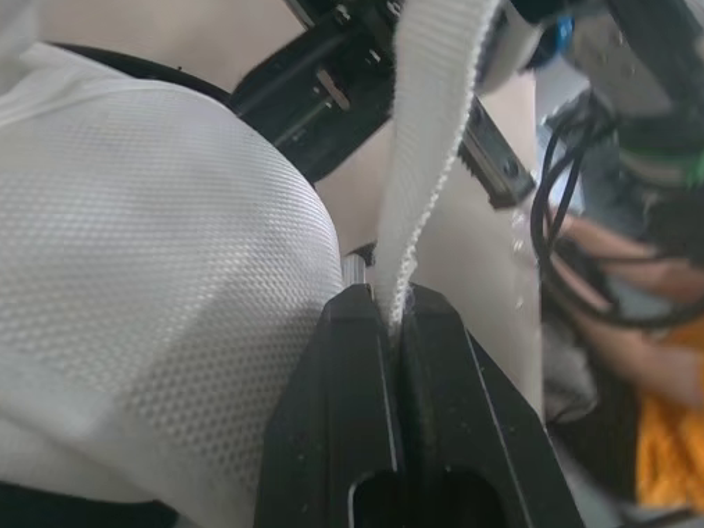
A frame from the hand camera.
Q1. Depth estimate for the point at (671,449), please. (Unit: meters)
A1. About 0.849 meters

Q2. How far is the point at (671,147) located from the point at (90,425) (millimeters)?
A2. About 250 millimeters

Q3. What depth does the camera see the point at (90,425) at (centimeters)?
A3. About 6.5 centimeters

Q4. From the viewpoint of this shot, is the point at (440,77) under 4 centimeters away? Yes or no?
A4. No

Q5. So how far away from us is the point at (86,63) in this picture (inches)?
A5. About 4.0 inches

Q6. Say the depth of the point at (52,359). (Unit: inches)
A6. About 2.6 inches

